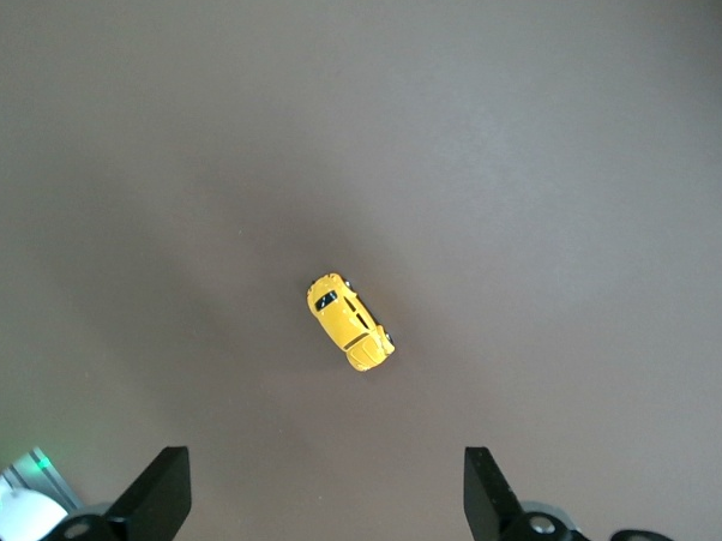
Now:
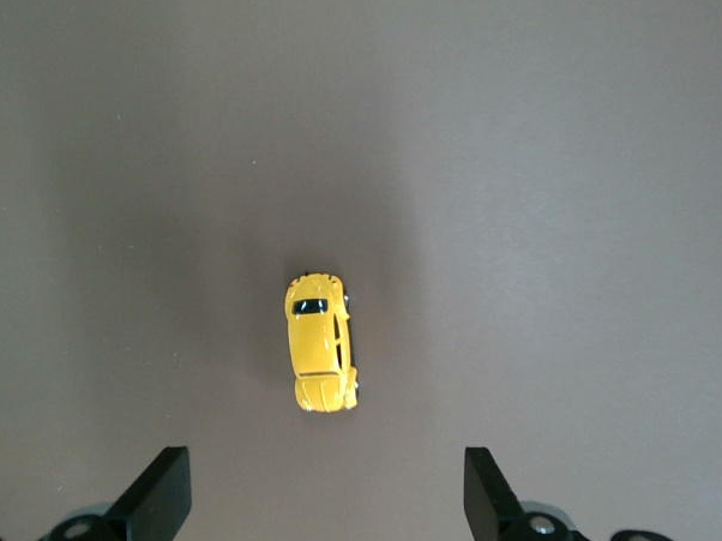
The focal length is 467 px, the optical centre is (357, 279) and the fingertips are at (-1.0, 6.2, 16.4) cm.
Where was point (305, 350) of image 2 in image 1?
[339, 330]
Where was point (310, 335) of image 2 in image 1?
[336, 319]
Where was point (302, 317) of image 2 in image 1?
[325, 310]
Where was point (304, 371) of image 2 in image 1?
[345, 344]
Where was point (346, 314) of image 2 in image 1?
[352, 293]
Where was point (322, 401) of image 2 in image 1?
[370, 359]
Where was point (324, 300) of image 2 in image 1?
[332, 291]
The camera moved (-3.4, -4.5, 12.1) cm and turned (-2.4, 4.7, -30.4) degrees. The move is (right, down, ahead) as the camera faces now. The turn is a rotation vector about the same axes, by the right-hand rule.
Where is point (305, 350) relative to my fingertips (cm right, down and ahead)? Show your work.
Same point in image 1: (339, 330)
Lens distortion: small
Corrected for the turn = (339, 330) rotated by (2.4, -4.7, 30.4) degrees = (284, 285)
Parallax in y = 285 − 350 = -65 px
Pixels from centre = 285 − 279 = 6 px
Depth = (focal length × move down − pixels from centre × move ahead) ÷ parallax = (467 × (-4.5) − 6 × 12.1) ÷ (-65) = (-2101.5 − 72.6) ÷ (-65) = -2174.1 ÷ (-65) = 33.4 cm
Right of the camera = (x − centre x) × depth ÷ focal length = (305 − 357) × 33.4 ÷ 467 = -3.7 cm
Down from the camera = (y − centre y) × depth ÷ focal length = (350 − 279) × 33.4 ÷ 467 = 5.1 cm
Offset = (right, down, depth) − fingertips = (-3.7, 5.1, 33.4) − (-1.0, 6.2, 16.4) = (-2.7, -1.1, 17.0) cm
Between the fingers? no
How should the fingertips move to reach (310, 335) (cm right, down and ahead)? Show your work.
Same point in image 1: (336, 319)
Lens distortion: small
Corrected for the turn = (336, 319) rotated by (2.4, -4.7, 30.4) degrees = (287, 274)
Parallax in y = 274 − 335 = -61 px
Pixels from centre = 274 − 279 = -5 px
Depth = (focal length × move down − pixels from centre × move ahead) ÷ parallax = (467 × (-4.5) − (-5) × 12.1) ÷ (-61) = (-2101.5 − (-60.5)) ÷ (-61) = -2041 ÷ (-61) = 33.5 cm
Right of the camera = (x − centre x) × depth ÷ focal length = (310 − 357) × 33.5 ÷ 467 = -3.4 cm
Down from the camera = (y − centre y) × depth ÷ focal length = (335 − 279) × 33.5 ÷ 467 = 4.0 cm
Offset = (right, down, depth) − fingertips = (-3.4, 4.0, 33.5) − (-1.0, 6.2, 16.4) = (-2.4, -2.2, 17.1) cm
Between the fingers? no
